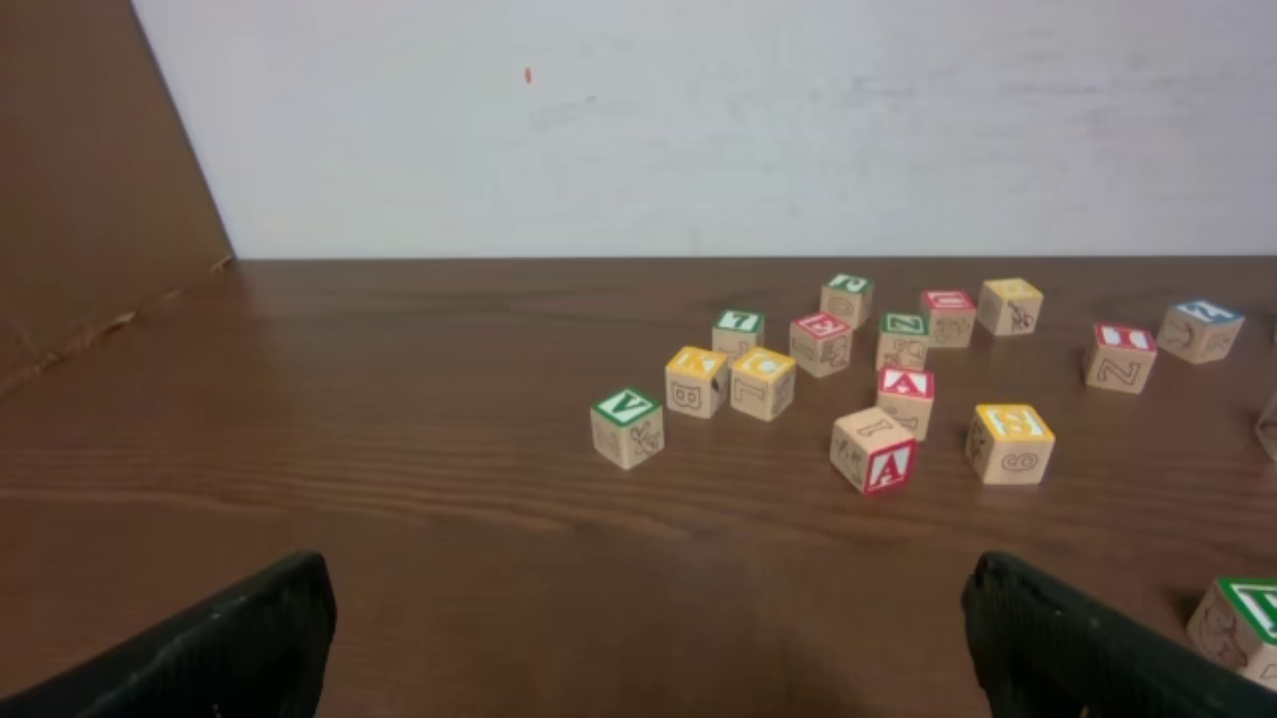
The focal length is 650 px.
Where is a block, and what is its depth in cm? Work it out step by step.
Location: (874, 445)
Edge pixels: (841, 417), (904, 481)
Size in the image = √((904 − 841)² + (481 − 417)²) = 90 px
True size ≈ 4.6 cm
Distance = focal length × true size / size in the image = 650 × 4.6 / 90 = 33.2 cm
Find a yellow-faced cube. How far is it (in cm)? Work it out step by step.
Location: (765, 369)
Edge pixels: (752, 414), (773, 351)
Size in the image = √((773 − 752)² + (414 − 351)²) = 66 px
True size ≈ 4.0 cm
Distance = focal length × true size / size in the image = 650 × 4.0 / 66 = 39.4 cm
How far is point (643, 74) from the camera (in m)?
0.54
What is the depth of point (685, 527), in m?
0.33
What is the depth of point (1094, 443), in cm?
35.9
